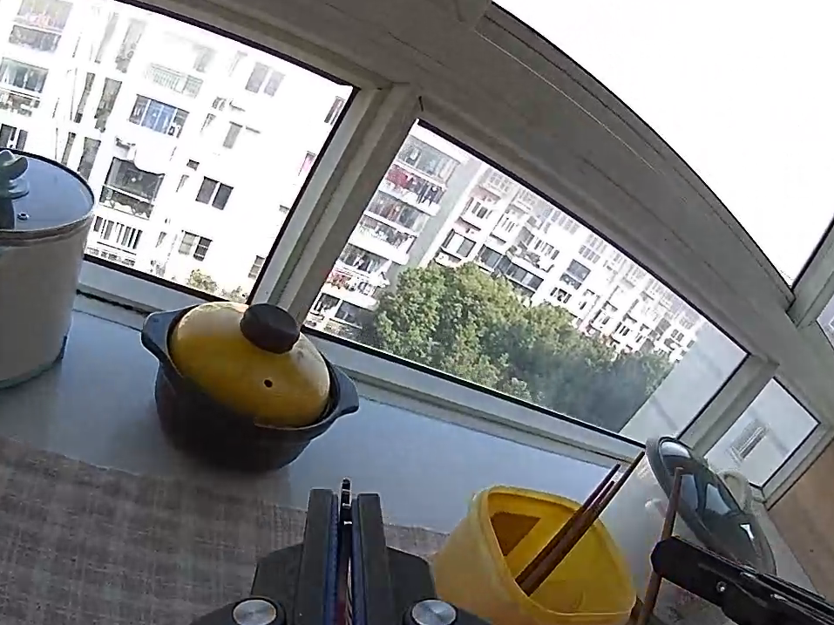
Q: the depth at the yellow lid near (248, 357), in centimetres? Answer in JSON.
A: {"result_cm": 42.1}
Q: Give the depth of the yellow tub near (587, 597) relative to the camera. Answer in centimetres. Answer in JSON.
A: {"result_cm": 36.8}
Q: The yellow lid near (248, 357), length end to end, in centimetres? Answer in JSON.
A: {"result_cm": 14.3}
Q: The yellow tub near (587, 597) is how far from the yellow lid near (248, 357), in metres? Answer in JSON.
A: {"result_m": 0.334}
